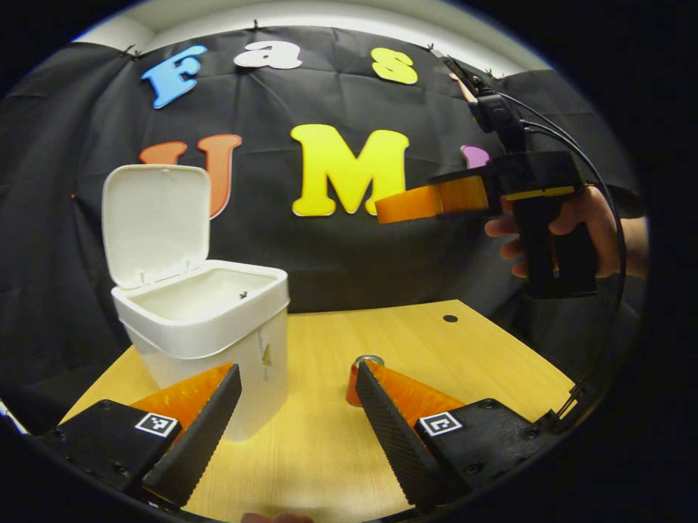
distance the spot at (178, 236) and the spot at (141, 120)
A) 88.9 cm B) 59.9 cm
Answer: B)
Of the two, the spot at (167, 245) and the spot at (141, 120), which is closest to the camera?
A) the spot at (167, 245) B) the spot at (141, 120)
Answer: A)
Could you estimate how much farther the spot at (269, 189) is from the camera than the spot at (178, 236)?
A) 26.6 cm B) 12.8 cm
Answer: A)
What's the z-distance of the spot at (362, 122) from the camera?
A) 32.9 cm B) 58.4 cm
Answer: B)
Report the depth value at the spot at (279, 351).
A) 69.6 cm B) 29.0 cm C) 18.7 cm D) 44.9 cm
Answer: B)
Give me the range from the camera to the spot at (290, 198).
A) 268.1 cm B) 26.7 cm C) 57.5 cm D) 124.2 cm
Answer: C)
